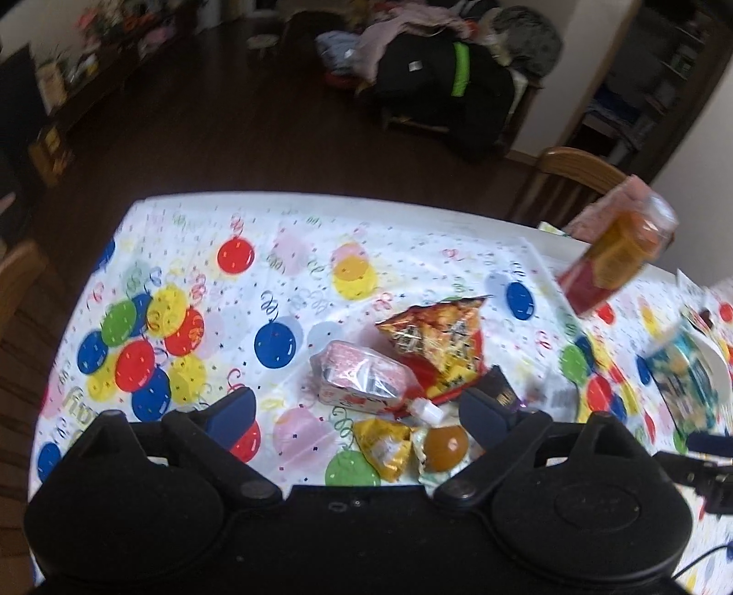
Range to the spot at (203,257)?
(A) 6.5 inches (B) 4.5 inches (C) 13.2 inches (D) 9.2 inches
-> C
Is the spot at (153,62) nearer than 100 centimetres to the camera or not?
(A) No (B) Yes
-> A
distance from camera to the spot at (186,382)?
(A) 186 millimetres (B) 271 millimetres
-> B
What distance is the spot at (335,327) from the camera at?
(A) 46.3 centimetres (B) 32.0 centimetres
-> B
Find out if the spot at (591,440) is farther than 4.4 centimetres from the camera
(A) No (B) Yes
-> B
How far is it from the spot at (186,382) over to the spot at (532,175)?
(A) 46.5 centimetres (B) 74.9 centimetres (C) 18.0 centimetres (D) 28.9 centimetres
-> B
